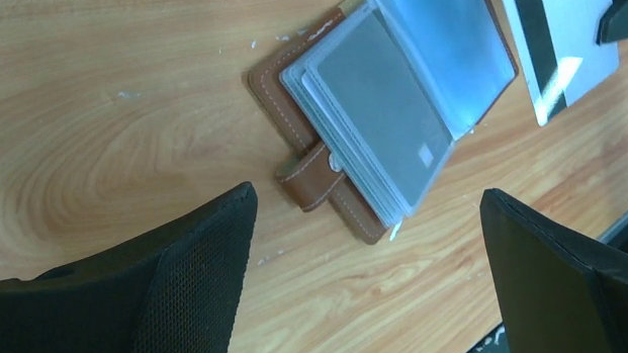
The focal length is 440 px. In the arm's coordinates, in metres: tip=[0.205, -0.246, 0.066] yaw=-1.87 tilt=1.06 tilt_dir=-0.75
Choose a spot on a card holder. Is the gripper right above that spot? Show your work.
Card holder: pixel (315, 181)
Spot straight below the gripper: (300, 187)
Offset right in the picture ≈ 0.007 m
Offset up in the picture ≈ 0.002 m
Picture right, in the arm's axes = (cos(yaw), sin(yaw)) = (cos(-1.87), sin(-1.87)) = (-0.295, -0.956)
Picture up, in the arm's axes = (-sin(yaw), cos(yaw)) = (0.956, -0.295)
Move = offset right × picture right + offset up × picture up = 0.007 × (-0.295, -0.956) + 0.002 × (0.956, -0.295) = (0.000, -0.007) m
New position = tip + move = (0.205, -0.246) + (0.000, -0.007) = (0.205, -0.253) m
Distance to move = √(0.000² + (-0.007)²) = 0.007 m
Lined up (within 0.02 m)? 0.007 < 0.02, so yes
